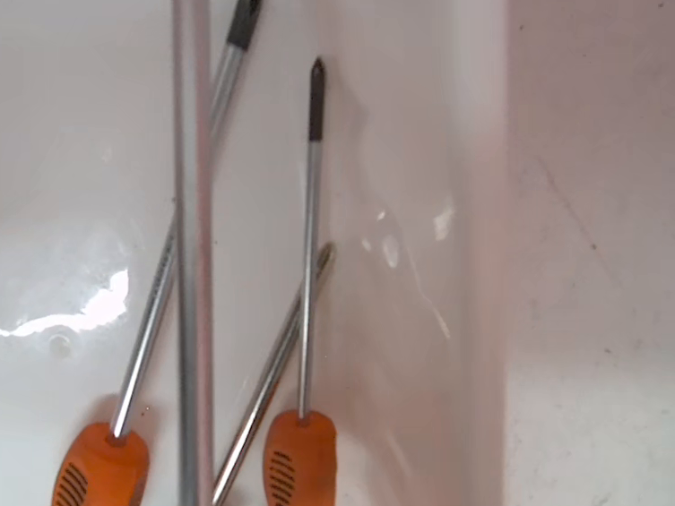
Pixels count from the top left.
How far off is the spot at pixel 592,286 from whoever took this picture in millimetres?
The camera is 171 mm from the spot at pixel 592,286.

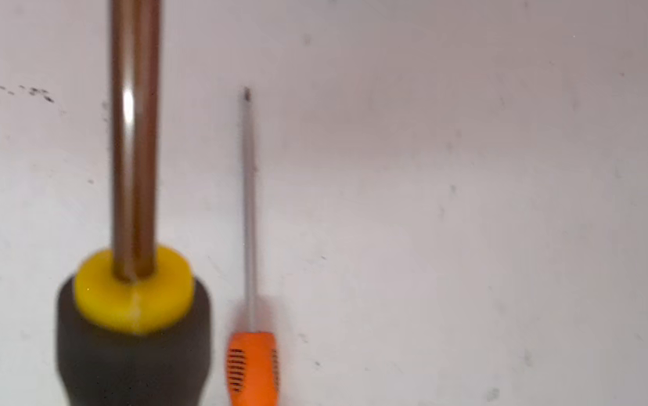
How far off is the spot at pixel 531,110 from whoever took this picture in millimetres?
The camera is 282 mm from the spot at pixel 531,110.

